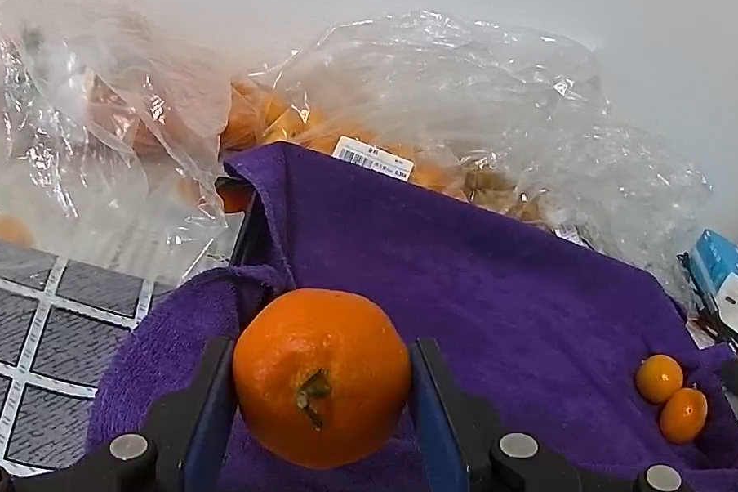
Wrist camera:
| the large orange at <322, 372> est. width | 3.9 centimetres |
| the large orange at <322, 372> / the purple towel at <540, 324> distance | 25.1 centimetres |
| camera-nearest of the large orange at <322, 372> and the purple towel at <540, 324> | The large orange |
